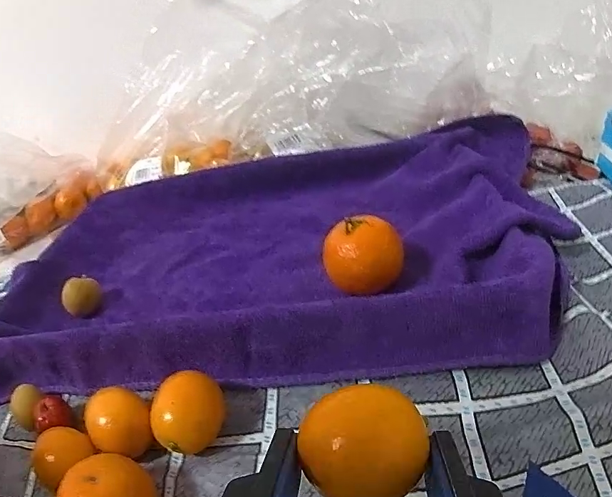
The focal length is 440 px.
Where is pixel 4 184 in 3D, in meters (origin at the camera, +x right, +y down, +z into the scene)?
(-0.322, -0.084, 0.386)

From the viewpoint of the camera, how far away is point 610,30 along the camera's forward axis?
0.323m

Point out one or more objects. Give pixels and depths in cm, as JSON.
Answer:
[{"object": "smooth orange", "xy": [363, 446], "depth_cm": 9.5}]

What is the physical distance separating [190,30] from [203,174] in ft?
0.527

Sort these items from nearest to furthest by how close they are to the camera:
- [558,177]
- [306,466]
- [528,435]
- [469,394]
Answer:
[306,466] → [528,435] → [469,394] → [558,177]

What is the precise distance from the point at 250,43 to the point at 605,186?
36.0 cm

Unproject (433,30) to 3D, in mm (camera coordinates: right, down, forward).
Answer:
(85, -164, 283)

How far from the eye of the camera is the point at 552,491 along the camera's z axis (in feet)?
0.385

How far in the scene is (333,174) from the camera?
0.353 m

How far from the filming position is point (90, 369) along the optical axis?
0.202 metres

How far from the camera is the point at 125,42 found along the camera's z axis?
1.520ft

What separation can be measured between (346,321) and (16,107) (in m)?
0.592

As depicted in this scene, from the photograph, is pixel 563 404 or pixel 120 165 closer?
pixel 563 404

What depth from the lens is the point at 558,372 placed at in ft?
0.539

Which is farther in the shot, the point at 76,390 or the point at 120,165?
the point at 120,165

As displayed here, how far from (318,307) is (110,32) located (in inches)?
18.77

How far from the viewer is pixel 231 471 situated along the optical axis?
156mm

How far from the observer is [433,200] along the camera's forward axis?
0.288 metres
